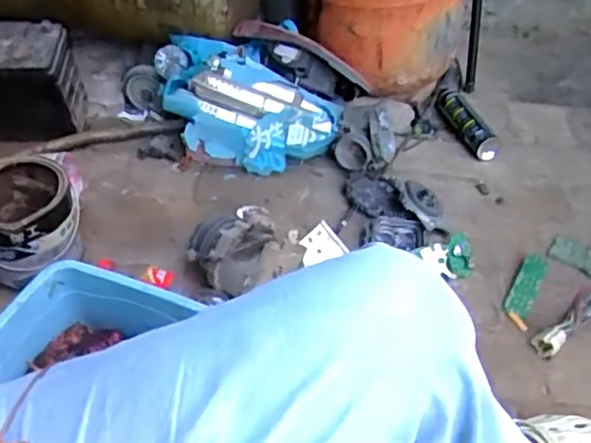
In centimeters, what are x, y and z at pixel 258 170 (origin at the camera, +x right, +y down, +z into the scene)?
(-6.9, -9.5, 113.1)

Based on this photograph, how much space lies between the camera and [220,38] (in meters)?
1.19

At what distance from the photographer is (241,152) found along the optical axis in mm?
1121

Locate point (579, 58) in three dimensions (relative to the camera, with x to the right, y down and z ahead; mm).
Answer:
(651, -374, 1428)

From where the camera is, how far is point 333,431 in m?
0.35

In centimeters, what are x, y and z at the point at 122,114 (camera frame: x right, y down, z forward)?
(-37.3, -23.1, 129.3)

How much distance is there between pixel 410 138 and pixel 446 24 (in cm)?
22.9

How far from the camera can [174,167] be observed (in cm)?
116.6

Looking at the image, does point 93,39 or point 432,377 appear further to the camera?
point 93,39

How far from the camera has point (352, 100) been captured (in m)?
1.26

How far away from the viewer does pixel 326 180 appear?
114.1cm

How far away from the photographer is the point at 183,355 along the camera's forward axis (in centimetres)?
37.1

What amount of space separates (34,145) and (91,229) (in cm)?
26.7

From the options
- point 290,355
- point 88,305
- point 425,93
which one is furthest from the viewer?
point 425,93

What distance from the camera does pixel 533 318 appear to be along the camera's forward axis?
0.92 metres

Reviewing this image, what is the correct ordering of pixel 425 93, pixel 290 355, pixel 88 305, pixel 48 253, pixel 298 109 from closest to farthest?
pixel 290 355, pixel 88 305, pixel 48 253, pixel 298 109, pixel 425 93

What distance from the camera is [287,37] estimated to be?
1.15 meters

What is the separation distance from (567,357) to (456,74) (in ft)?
2.42

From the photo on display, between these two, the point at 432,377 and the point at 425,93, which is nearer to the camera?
the point at 432,377

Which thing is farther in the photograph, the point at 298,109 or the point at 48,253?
the point at 298,109

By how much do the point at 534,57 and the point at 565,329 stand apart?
751 millimetres

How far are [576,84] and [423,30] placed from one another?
0.42 metres

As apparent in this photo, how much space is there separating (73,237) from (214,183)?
296 millimetres
